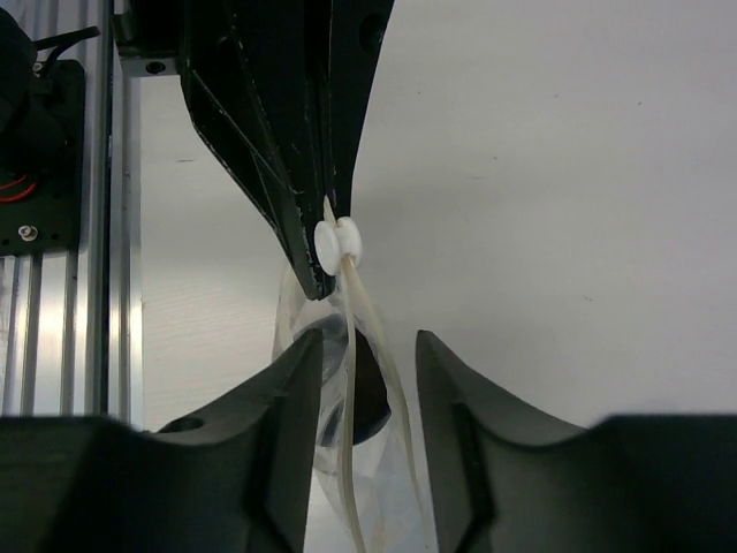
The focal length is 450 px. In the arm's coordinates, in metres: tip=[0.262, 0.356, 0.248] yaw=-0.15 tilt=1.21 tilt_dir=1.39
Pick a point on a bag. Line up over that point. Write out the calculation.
Bag: at (377, 500)
Where the gripper would land: (348, 399)
Gap right in the image ≈ 0.023 m
Gap up in the image ≈ -0.076 m
Image right, in the arm's axes = (cos(yaw), sin(yaw)) = (cos(-0.15), sin(-0.15)) = (0.989, -0.149)
Image up, in the arm's axes = (-sin(yaw), cos(yaw)) = (0.149, 0.989)
Move = gap right × image right + gap up × image up = 0.023 × (0.989, -0.149) + (-0.076) × (0.149, 0.989) = (0.011, -0.079) m
Goal = tip + move = (0.262, 0.356) + (0.011, -0.079) = (0.273, 0.277) m
Length of the move = √(0.011² + (-0.079)²) = 0.080 m
Lined up before the move (within 0.02 m)? 0.080 ≥ 0.02, so no
